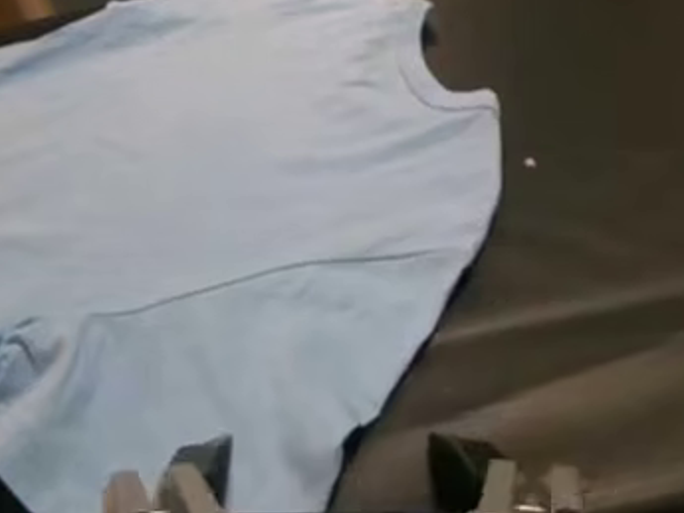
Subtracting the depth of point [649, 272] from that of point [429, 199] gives 0.050m.
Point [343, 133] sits 0.382m from the camera.
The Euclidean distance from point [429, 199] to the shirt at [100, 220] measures 0.181m.
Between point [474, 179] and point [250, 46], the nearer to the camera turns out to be point [474, 179].
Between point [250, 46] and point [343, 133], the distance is 0.158m.
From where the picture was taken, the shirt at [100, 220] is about 0.359m away.
